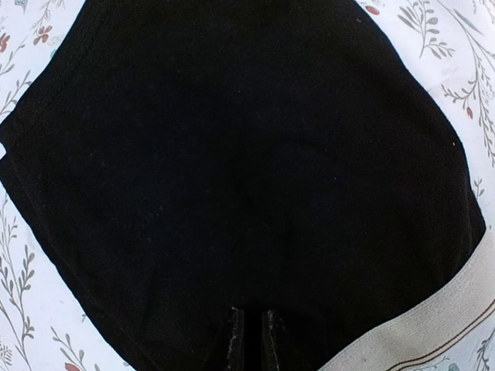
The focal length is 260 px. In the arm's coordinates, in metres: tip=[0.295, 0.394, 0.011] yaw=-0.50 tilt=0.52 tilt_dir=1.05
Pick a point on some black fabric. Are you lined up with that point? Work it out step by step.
Black fabric: at (213, 158)
Going straight down, the gripper lands at: (252, 318)
Offset right in the picture ≈ -0.013 m
Offset up in the picture ≈ 0.063 m
Picture right, in the arm's axes = (cos(yaw), sin(yaw)) = (cos(-0.50), sin(-0.50)) = (0.878, -0.479)
Picture up, in the arm's axes = (-sin(yaw), cos(yaw)) = (0.479, 0.878)
Move = offset right × picture right + offset up × picture up = -0.013 × (0.878, -0.479) + 0.063 × (0.479, 0.878) = (0.019, 0.062) m
Target = tip + move = (0.295, 0.394) + (0.019, 0.062) = (0.314, 0.456) m
Length of the move = √(0.019² + 0.062²) = 0.065 m
Lined up (within 0.02 m)? 0.065 ≥ 0.02, so no
